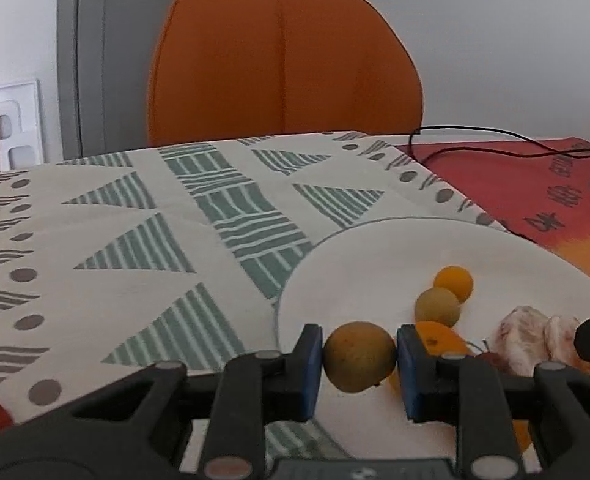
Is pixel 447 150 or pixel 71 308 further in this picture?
pixel 447 150

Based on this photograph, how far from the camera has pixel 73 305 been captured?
240 millimetres

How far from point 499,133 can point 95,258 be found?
596mm

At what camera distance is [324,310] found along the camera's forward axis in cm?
22.6

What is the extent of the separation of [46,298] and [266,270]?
0.461 ft

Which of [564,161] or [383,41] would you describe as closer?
[564,161]

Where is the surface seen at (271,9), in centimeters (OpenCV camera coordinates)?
(-5.0, -37.8, 68.4)

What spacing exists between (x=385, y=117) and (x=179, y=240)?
1.766ft

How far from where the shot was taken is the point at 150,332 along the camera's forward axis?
232 millimetres

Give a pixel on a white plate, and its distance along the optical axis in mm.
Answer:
(367, 260), 262 mm

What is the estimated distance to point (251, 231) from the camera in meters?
0.322

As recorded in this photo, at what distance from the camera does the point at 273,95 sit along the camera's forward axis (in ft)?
2.352

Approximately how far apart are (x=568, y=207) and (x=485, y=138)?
210 millimetres

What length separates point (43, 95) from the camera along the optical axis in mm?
1329

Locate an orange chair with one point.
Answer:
(282,63)

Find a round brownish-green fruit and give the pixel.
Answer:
(359, 354)

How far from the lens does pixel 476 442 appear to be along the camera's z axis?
0.212 feet

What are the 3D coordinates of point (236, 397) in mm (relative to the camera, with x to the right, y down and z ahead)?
(-12, 30, 85)

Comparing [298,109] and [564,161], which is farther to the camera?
[298,109]

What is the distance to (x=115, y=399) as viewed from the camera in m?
0.086
